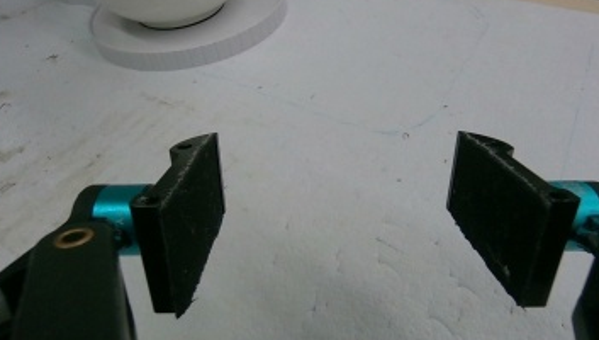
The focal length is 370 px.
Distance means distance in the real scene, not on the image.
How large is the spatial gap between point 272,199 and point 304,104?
0.08 meters

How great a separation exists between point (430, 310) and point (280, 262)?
0.07m

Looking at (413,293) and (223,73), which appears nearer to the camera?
(413,293)

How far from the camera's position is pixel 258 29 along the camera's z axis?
0.949 ft

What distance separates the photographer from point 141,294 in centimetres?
15.9

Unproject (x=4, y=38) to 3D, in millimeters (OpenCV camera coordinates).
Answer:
(-266, -119, 338)

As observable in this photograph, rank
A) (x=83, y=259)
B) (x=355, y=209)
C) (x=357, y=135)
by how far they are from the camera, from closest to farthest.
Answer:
(x=83, y=259), (x=355, y=209), (x=357, y=135)

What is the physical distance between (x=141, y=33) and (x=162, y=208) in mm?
266

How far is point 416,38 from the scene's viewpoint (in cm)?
27.6

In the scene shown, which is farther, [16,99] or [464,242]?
[16,99]

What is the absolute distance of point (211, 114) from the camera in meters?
0.24

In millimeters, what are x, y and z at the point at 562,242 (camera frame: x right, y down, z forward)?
(54, 15, 74)

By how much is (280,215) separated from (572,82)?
20.1 cm

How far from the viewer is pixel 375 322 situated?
0.14 metres

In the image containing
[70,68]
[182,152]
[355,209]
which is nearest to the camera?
[182,152]

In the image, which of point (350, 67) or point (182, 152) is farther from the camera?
point (350, 67)

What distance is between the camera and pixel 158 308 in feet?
0.26

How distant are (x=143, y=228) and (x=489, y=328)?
0.13 metres

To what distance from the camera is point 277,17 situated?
0.30 m

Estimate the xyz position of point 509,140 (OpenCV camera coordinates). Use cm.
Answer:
(11.5, -1.6, 20.0)

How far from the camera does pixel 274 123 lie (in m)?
0.23

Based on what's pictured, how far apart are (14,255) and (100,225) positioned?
147 millimetres

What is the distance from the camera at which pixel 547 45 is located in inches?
10.06
